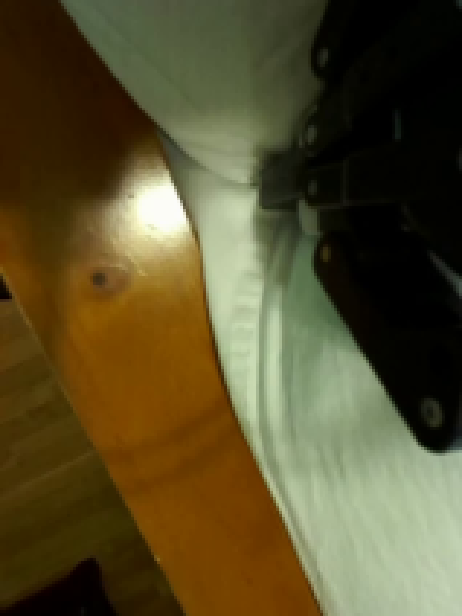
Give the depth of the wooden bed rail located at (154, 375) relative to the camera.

0.180 metres

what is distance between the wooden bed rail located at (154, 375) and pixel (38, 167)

0.084 metres

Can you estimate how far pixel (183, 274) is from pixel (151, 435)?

0.065 metres

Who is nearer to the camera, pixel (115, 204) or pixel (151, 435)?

Pixel (115, 204)

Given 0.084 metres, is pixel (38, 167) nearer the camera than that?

No

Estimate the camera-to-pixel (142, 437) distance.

0.186 metres

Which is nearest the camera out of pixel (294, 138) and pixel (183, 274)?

Pixel (294, 138)

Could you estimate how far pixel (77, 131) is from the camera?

0.150 metres

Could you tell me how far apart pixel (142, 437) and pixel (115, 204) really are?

0.089 metres

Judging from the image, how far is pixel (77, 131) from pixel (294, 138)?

0.071 metres

